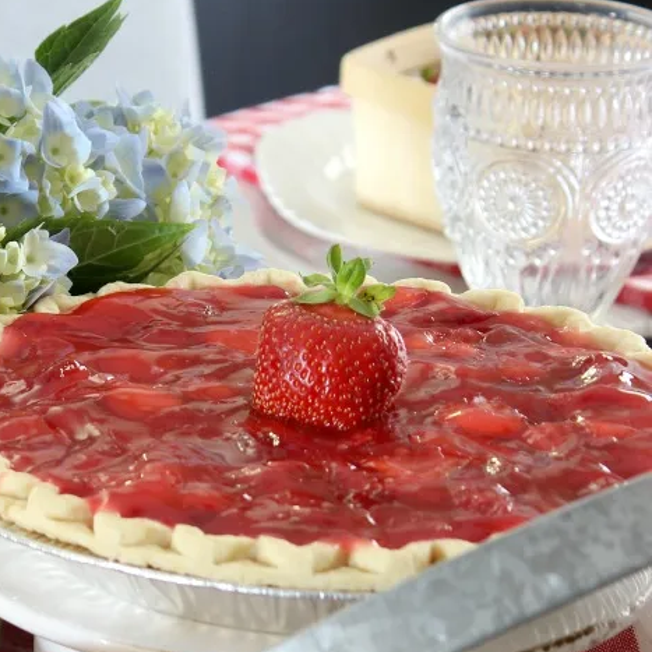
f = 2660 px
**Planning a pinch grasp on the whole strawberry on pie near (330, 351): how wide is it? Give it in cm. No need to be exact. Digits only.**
4

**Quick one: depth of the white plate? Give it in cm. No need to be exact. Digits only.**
123

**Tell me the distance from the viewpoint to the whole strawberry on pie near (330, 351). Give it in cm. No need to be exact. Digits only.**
73

